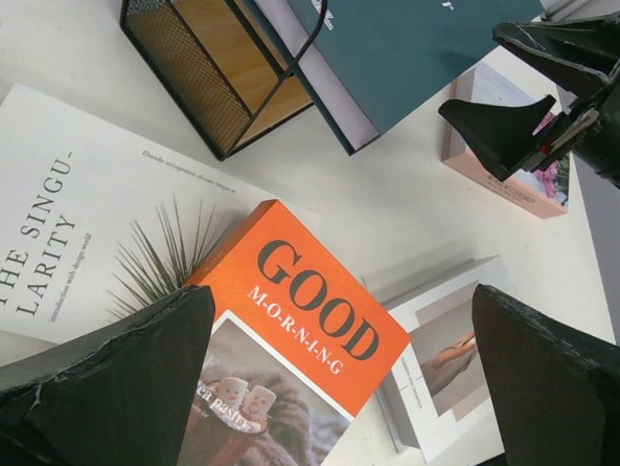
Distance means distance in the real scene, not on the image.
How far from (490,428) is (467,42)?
45.4cm

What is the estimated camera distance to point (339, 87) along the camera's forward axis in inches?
12.41

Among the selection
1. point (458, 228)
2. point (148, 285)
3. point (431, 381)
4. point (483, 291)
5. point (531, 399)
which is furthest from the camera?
point (458, 228)

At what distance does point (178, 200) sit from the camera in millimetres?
389

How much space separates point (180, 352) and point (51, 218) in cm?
27.1

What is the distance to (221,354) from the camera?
33.2cm

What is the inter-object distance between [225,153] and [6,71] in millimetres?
185

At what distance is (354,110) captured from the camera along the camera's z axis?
12.39 inches

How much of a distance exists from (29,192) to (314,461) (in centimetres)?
29.5

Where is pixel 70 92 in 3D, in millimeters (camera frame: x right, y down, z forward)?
(-207, -121, 409)

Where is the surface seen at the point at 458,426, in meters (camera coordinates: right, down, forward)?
(0.159, 0.207, 0.469)

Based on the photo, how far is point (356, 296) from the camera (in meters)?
0.373

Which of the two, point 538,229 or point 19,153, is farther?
point 538,229

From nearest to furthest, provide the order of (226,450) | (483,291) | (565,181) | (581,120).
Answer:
(483,291) < (581,120) < (226,450) < (565,181)

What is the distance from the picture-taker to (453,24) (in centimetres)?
34.0

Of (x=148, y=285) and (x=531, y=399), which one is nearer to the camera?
(x=531, y=399)

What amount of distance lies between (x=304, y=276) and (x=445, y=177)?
33.0 cm

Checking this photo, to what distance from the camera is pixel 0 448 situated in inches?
2.45

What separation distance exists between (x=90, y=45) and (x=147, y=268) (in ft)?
0.716

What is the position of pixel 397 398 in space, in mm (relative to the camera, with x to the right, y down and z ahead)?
(90, 169, 455)

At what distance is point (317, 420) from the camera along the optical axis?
0.360 metres

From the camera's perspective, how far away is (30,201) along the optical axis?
1.116 ft

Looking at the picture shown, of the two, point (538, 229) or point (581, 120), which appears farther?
point (538, 229)
